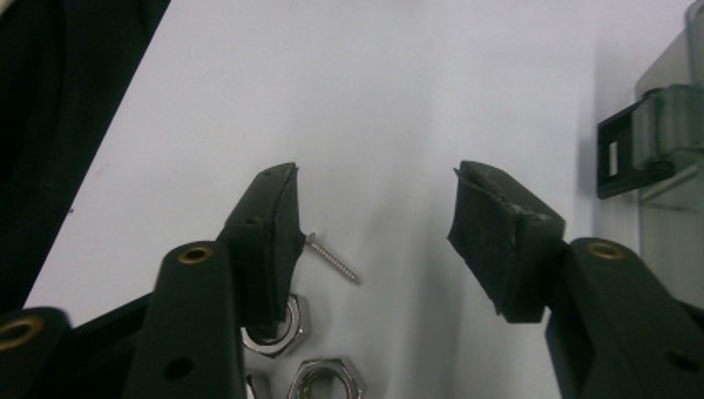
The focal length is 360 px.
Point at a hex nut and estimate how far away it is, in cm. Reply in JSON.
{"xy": [254, 378], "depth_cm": 11.5}
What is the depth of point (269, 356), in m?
0.11
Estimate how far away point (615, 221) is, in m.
0.12
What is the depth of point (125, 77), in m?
0.21
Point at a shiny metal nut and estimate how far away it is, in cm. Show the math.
Pixel: (294, 328)
Endpoints: (252, 350), (308, 310)
Span in pixels = √((308 − 252)² + (350 − 310)²) = 69 px
Actual span ≈ 2.0 cm
Depth = focal length × actual span / span in pixels = 360 × 2.0 / 69 = 10.4 cm
